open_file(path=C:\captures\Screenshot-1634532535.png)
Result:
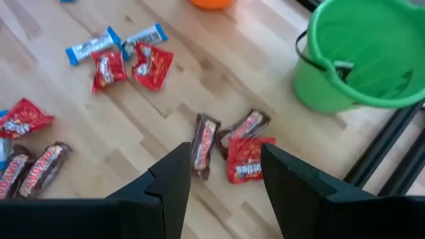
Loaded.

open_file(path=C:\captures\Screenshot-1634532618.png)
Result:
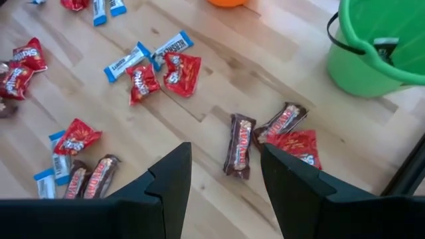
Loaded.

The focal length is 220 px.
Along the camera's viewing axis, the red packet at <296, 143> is 0.34 metres out.
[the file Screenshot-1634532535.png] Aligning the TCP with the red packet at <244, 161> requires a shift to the right.
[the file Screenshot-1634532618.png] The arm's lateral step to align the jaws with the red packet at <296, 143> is 0.12 metres right.
